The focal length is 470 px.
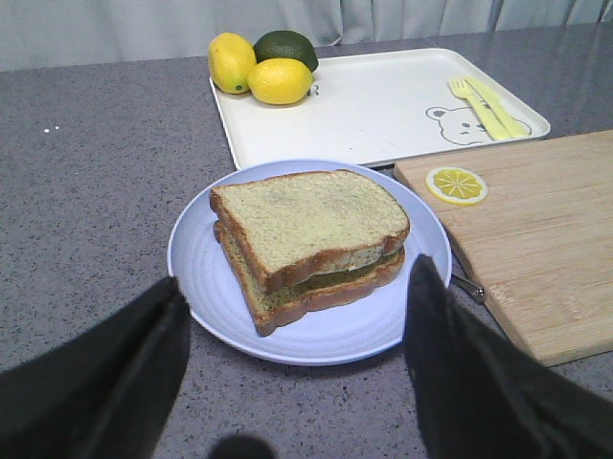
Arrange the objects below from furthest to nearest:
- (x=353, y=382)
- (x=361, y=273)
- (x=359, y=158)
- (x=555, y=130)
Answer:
1. (x=555, y=130)
2. (x=359, y=158)
3. (x=361, y=273)
4. (x=353, y=382)

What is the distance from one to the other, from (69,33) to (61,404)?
717 millimetres

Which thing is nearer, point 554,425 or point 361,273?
point 554,425

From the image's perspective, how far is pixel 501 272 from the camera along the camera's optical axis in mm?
378

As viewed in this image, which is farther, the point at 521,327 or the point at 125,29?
the point at 125,29

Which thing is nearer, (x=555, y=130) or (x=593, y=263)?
(x=593, y=263)

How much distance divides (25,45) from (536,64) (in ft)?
2.459

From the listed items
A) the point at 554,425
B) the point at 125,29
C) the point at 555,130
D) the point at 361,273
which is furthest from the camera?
the point at 125,29

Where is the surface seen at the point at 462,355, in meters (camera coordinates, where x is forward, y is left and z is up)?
(0.087, -0.029, -0.027)

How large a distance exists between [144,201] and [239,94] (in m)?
0.232

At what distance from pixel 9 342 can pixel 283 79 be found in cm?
39.2

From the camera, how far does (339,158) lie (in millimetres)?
522

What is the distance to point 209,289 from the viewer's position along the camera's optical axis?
36.7 cm

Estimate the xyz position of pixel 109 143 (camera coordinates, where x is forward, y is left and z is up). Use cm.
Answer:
(53.5, 22.4, 7.3)

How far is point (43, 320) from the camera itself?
13.85 inches

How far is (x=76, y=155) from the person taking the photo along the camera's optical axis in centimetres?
51.7

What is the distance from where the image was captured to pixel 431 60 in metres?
0.727

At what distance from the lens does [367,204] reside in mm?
383

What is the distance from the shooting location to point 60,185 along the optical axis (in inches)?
18.77

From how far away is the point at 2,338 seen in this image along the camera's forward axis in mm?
339

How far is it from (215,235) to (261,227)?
0.080 metres

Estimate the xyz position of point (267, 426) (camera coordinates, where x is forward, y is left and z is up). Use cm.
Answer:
(29.6, 2.5, -13.7)

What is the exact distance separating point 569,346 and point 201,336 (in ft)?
0.851
